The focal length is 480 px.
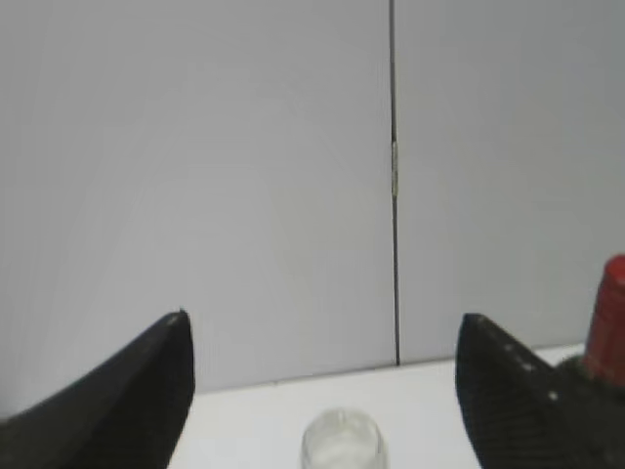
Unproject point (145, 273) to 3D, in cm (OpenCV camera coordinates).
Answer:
(-15.4, 4.7, 43.4)

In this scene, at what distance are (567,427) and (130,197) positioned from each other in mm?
387

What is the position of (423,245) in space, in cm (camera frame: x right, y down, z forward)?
(9.9, 2.3, 44.1)

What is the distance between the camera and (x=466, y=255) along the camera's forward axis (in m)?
0.450

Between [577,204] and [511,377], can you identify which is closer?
[511,377]

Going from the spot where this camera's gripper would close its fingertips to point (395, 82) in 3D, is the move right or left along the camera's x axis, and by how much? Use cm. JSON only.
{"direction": "right", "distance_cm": 6.2}

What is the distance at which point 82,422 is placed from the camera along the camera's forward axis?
72 mm

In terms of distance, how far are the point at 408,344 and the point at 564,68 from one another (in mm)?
289

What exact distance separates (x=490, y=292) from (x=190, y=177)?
0.999ft

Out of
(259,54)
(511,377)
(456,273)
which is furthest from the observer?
(456,273)

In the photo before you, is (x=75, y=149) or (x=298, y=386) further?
(x=298, y=386)

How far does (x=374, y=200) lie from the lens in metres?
0.419

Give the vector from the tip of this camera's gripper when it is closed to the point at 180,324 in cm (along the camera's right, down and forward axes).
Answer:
(-3.3, -0.9, -1.0)

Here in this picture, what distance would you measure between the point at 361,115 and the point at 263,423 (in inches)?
11.41

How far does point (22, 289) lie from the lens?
0.435 metres

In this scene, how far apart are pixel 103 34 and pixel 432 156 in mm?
271

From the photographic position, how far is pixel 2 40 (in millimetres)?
346

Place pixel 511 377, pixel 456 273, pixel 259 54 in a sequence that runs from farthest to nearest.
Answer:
pixel 456 273, pixel 259 54, pixel 511 377

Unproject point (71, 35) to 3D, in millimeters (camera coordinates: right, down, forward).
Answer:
(-175, -133, 348)

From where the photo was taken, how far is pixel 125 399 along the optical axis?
8.4 centimetres

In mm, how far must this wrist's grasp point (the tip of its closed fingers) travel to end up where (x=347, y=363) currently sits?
397

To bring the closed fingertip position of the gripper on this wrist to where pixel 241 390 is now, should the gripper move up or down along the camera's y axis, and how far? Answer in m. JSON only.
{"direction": "down", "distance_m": 0.136}

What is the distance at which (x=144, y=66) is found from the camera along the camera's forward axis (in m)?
0.361

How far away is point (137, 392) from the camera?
0.088 m

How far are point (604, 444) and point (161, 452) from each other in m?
0.082

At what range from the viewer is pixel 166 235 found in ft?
1.378

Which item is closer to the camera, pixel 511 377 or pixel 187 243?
pixel 511 377
